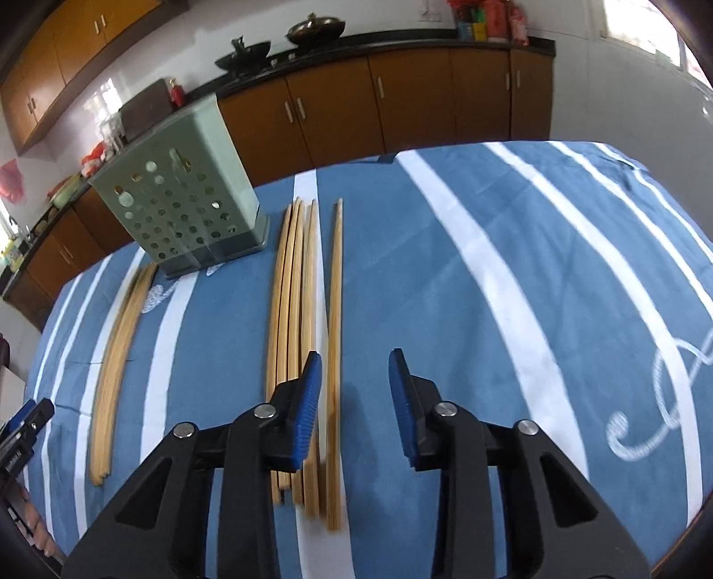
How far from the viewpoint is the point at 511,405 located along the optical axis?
12.0 cm

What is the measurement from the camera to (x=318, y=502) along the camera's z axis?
107mm

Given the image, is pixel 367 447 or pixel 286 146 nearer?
pixel 367 447

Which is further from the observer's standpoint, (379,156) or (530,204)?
(379,156)

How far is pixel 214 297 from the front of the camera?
217 millimetres

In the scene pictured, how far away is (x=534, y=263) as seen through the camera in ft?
0.57

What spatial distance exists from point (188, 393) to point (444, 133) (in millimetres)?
1547

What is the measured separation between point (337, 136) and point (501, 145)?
108.3cm

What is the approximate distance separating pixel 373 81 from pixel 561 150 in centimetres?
105.8

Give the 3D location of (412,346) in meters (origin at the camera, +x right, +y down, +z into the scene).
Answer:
(0.033, 0.033, 0.157)

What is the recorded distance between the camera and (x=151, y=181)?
0.542 ft

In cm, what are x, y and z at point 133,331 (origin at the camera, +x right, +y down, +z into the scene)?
(-22.6, 4.2, 21.0)

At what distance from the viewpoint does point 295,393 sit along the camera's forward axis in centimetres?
9.0

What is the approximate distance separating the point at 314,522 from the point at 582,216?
1.067 feet

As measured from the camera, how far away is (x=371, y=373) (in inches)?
5.97

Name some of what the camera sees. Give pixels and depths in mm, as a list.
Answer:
- green perforated holder (183, 201): 189 mm

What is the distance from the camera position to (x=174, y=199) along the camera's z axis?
0.609 feet

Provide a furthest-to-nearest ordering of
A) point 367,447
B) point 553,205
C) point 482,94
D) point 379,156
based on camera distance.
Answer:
point 482,94 → point 379,156 → point 553,205 → point 367,447
